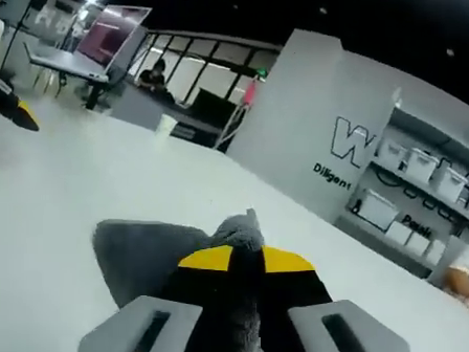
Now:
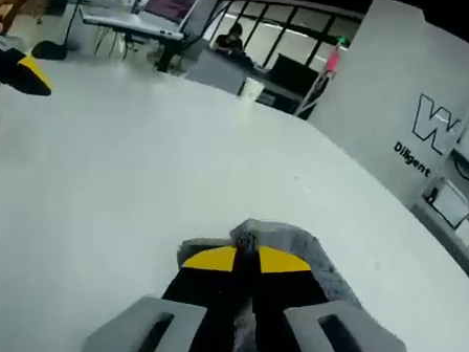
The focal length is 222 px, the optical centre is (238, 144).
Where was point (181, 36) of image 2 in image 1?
[107, 78]
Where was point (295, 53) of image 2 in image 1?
[215, 87]
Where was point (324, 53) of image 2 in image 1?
[243, 86]
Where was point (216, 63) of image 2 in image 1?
[139, 99]
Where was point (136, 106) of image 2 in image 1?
[71, 139]
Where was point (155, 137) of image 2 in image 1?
[86, 164]
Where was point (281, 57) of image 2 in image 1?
[202, 91]
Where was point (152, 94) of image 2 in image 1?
[80, 131]
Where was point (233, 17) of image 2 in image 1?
[159, 51]
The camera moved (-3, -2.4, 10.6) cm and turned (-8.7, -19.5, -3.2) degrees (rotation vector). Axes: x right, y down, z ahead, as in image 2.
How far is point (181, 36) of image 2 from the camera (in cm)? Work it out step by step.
Same point in image 1: (107, 78)
Lens distortion: too large to triangulate
Depth ≈ 49.4 cm
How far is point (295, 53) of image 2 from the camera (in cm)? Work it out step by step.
Same point in image 1: (215, 87)
Lens distortion: too large to triangulate
Depth ≈ 387.7 cm
